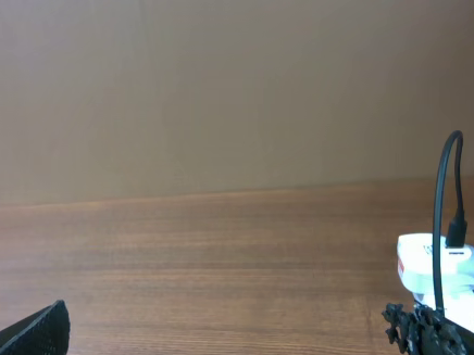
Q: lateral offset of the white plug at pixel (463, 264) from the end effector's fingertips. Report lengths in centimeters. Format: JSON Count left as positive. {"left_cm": -19.7}
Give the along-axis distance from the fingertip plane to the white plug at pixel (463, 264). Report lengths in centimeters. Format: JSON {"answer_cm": 18.5}
